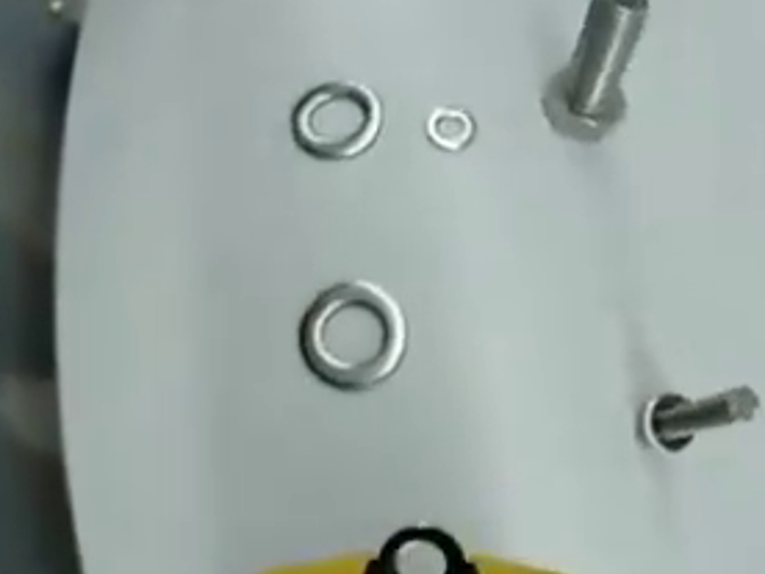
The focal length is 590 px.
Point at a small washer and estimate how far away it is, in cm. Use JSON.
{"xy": [331, 148], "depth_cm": 21.9}
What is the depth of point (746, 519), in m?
0.172
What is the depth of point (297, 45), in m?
0.237
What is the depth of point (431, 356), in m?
0.196
